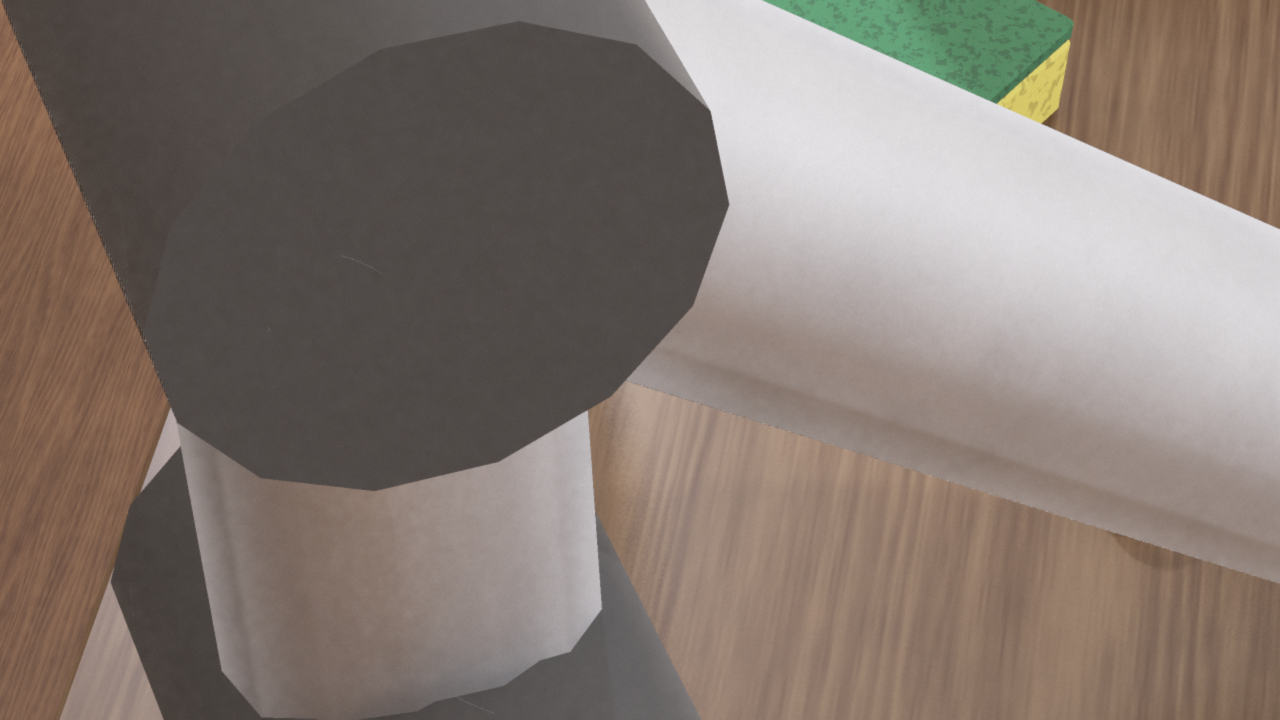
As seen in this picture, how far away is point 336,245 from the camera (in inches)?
22.60

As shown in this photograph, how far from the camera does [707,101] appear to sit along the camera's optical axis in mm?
633

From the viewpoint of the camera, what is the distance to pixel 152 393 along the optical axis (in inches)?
75.16

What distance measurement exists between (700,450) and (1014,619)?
9.5cm

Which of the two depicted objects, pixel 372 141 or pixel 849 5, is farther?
pixel 849 5

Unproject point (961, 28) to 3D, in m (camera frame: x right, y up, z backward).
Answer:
(0.089, 0.092, -1.098)

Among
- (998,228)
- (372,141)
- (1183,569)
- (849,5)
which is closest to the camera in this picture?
(372,141)

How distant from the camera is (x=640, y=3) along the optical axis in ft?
1.954

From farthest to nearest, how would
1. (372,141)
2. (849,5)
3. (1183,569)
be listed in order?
(849,5), (1183,569), (372,141)

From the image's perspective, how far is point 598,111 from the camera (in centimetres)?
57.5

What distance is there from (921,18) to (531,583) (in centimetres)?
45.9

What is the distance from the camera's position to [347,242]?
57.5cm

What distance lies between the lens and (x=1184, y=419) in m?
0.750

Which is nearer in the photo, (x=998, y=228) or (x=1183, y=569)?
(x=998, y=228)

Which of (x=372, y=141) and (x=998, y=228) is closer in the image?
(x=372, y=141)

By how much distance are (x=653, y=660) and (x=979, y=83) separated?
0.402 m

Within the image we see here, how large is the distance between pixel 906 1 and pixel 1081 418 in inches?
15.43

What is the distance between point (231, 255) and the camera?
56.8 cm

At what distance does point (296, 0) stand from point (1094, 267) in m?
0.206

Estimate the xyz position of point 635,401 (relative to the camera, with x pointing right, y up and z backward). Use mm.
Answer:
(-1, -11, -1031)

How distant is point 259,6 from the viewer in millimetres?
565

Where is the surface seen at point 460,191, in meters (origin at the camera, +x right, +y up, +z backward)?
(-0.026, 0.024, -0.576)

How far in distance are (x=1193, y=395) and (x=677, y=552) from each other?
26.6 centimetres
